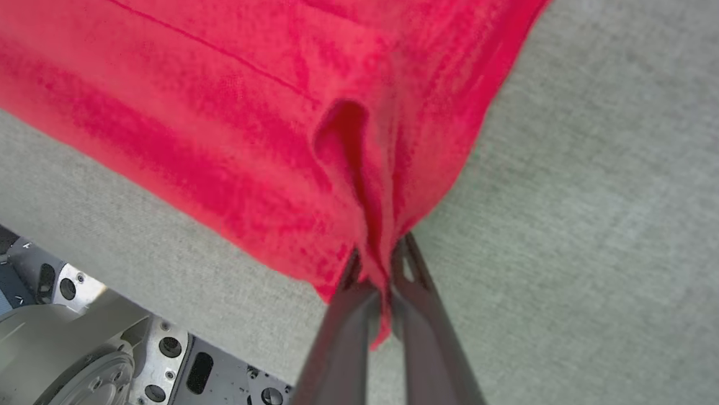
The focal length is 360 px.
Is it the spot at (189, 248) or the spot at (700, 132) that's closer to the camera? the spot at (700, 132)
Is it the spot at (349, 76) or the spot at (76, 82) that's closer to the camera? the spot at (349, 76)
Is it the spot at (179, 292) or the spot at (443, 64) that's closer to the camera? the spot at (443, 64)
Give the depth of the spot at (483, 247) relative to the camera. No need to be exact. around 0.11 metres
